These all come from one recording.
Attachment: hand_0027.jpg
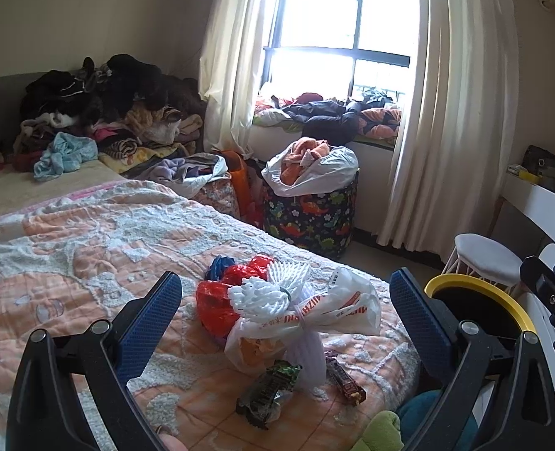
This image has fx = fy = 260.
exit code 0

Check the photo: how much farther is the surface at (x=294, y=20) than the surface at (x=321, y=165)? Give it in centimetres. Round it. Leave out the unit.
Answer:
78
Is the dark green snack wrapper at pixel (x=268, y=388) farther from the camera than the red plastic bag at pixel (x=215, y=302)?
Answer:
No.
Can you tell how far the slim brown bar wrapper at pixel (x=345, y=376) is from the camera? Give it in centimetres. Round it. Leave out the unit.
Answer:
24
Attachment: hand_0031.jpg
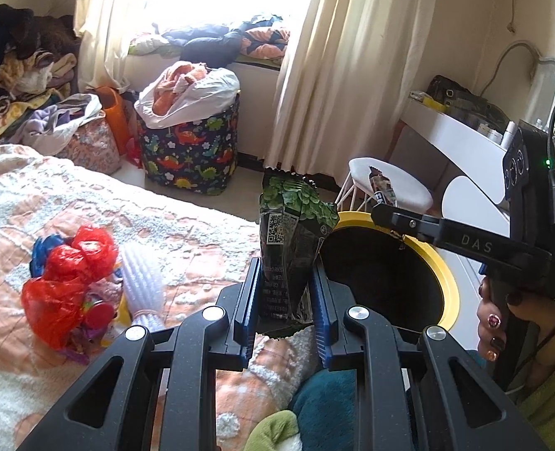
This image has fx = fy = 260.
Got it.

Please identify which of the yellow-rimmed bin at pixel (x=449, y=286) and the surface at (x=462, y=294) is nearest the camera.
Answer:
yellow-rimmed bin at pixel (x=449, y=286)
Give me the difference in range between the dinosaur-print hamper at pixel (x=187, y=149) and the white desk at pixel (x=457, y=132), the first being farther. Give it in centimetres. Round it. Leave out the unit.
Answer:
36
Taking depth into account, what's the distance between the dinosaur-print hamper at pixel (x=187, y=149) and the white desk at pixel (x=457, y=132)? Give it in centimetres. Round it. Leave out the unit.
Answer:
111
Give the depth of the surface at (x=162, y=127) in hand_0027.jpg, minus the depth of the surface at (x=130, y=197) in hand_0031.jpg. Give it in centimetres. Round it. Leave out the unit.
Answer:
113
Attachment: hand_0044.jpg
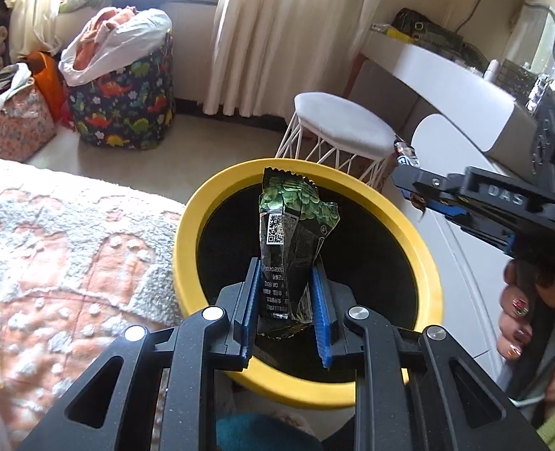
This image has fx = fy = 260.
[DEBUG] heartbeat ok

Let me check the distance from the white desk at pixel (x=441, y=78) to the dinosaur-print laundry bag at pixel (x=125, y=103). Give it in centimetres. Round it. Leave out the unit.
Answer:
108
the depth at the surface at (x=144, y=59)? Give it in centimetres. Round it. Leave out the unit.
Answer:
70
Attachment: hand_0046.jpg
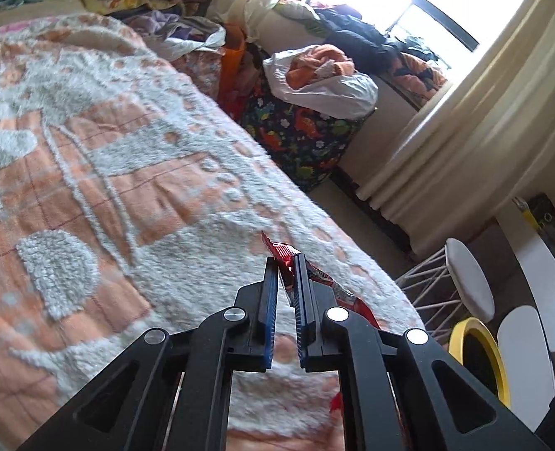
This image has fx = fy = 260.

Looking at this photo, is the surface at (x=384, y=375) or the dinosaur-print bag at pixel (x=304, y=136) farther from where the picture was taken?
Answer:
dinosaur-print bag at pixel (x=304, y=136)
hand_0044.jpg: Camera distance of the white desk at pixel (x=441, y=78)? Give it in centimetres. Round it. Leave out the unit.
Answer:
50
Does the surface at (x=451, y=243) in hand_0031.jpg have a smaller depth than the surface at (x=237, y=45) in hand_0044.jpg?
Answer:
Yes.
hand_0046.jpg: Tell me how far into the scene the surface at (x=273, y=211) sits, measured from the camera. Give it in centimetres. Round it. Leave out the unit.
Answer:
23
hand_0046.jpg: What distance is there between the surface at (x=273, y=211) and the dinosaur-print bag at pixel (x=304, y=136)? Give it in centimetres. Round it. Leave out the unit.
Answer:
81
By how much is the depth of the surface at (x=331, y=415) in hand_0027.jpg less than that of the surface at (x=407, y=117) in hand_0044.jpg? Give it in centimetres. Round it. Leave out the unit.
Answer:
101
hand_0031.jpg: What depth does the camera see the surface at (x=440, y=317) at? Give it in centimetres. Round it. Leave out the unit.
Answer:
32
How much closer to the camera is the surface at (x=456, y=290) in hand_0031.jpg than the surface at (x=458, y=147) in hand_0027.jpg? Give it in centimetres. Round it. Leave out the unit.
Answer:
74
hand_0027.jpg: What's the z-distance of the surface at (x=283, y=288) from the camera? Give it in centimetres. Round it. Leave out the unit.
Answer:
26
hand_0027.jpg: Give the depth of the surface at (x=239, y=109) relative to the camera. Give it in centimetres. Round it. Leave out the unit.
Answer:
163
